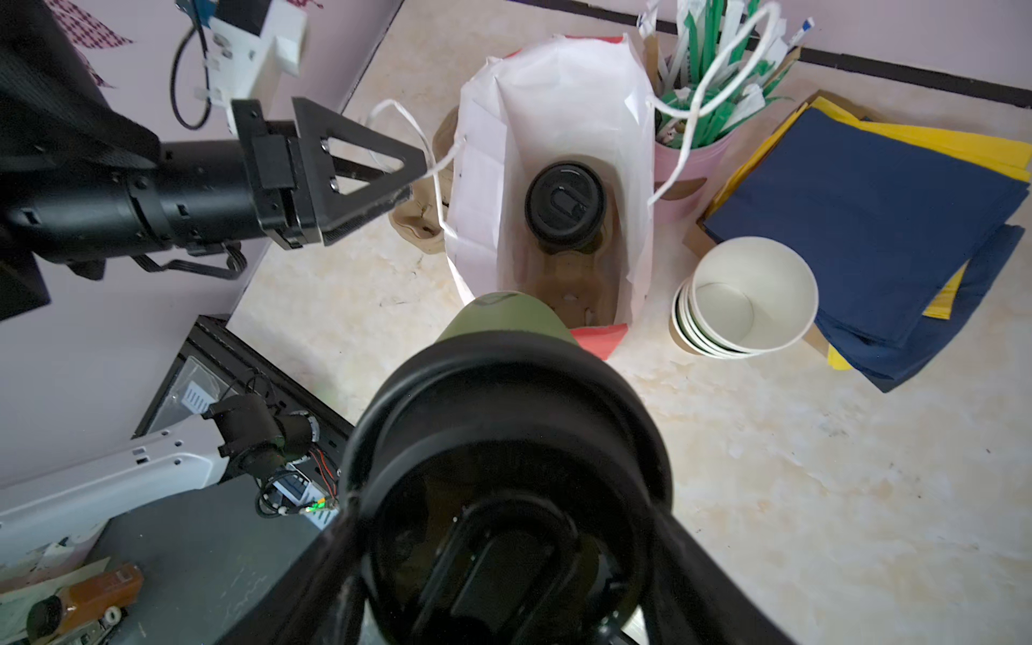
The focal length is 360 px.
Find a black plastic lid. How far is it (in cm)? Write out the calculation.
Pixel: (567, 193)
Endpoints: (525, 212), (605, 200)
Apparent size = √((605 - 525)² + (212 - 200)²) = 81 px
Actual size ≈ 8.5 cm
Depth = focal length × actual size / apparent size = 360 × 8.5 / 81 = 37.8 cm
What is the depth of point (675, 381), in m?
0.443
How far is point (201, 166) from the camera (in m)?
0.203
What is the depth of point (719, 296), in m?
0.371
